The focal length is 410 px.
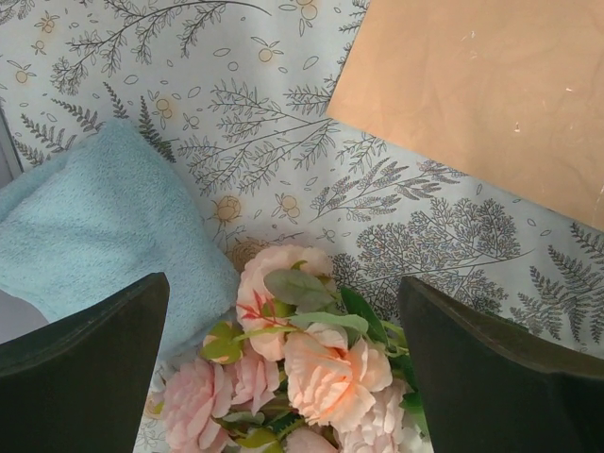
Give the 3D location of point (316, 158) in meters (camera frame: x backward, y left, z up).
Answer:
(-0.275, -0.010, 0.046)

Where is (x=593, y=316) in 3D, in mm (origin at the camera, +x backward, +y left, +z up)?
(-285, -203, -63)

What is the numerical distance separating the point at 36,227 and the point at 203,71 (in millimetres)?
156

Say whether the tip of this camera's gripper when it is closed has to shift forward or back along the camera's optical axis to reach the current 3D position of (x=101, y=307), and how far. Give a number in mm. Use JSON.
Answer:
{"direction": "back", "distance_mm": 42}

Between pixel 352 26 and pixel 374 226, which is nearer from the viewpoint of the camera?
pixel 352 26

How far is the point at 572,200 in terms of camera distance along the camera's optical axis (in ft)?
0.87

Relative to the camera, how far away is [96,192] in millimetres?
259

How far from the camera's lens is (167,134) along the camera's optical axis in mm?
282

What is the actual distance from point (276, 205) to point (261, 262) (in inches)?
1.94

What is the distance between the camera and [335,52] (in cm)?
25.5

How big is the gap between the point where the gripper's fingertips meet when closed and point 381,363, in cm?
11.8

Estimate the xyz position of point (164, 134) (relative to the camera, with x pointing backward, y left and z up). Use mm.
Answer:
(-282, 96, 64)

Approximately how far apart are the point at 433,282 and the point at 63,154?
277mm

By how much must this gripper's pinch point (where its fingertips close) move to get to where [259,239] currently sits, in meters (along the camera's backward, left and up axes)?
(-0.147, 0.025, 0.011)

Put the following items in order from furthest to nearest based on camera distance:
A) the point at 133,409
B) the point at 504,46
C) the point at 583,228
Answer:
the point at 583,228 > the point at 504,46 > the point at 133,409

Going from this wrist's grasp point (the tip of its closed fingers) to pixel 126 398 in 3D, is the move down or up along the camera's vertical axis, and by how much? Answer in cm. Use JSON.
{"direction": "down", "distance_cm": 2.8}

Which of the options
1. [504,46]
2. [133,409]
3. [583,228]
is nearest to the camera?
[133,409]

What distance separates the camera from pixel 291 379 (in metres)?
0.23

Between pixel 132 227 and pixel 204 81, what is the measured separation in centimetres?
10.9

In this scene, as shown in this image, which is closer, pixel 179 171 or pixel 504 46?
pixel 504 46

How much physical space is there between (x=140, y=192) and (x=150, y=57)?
9.1cm

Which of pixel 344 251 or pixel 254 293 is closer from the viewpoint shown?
pixel 254 293

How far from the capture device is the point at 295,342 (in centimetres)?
23.9

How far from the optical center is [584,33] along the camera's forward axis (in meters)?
0.24

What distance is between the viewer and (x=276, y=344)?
0.816ft

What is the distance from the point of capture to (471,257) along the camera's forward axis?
283 millimetres

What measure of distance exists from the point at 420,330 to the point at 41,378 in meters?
0.10
